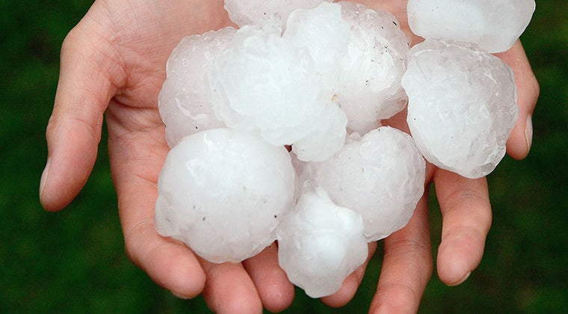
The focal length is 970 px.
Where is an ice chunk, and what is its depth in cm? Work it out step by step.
Location: (223, 193)
Endpoints: (156, 223), (291, 166)
Span in pixels = √((291 − 156)² + (223 − 166)²) = 147 px
Actual span ≈ 5.0 cm
Distance = focal length × actual span / span in pixels = 970 × 5.0 / 147 = 33.0 cm
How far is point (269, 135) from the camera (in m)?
0.338
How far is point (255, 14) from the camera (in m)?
0.383
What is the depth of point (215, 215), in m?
0.331
